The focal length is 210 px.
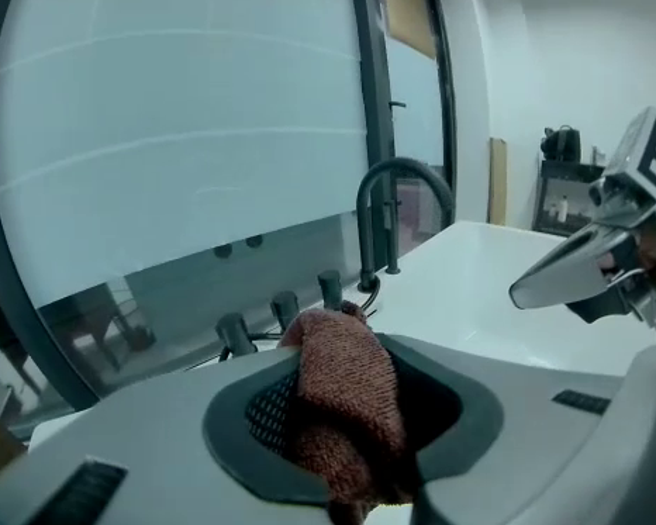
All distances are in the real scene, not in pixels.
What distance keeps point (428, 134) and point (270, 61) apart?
45.69 inches

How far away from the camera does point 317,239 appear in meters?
1.018

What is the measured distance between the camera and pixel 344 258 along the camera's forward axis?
1.167m

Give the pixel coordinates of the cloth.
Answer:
(348, 421)

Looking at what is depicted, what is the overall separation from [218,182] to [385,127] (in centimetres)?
84.4

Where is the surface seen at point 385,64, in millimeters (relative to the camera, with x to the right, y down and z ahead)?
(284, -1047, 817)

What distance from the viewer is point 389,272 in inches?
21.49

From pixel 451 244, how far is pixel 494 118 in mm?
1512

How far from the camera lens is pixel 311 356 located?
0.076 m

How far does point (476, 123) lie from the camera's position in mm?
1229

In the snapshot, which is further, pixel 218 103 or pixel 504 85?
pixel 504 85

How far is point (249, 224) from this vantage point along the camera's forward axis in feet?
2.546

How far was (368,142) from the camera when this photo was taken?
3.233ft

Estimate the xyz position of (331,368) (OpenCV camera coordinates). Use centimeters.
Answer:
(0.1, 3.7, 7.2)

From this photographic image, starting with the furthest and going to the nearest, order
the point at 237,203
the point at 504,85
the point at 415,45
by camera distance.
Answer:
the point at 504,85
the point at 415,45
the point at 237,203

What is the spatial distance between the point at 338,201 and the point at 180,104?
74.7 cm

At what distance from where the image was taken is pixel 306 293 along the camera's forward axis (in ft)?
3.528

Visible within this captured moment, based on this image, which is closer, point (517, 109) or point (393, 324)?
point (393, 324)
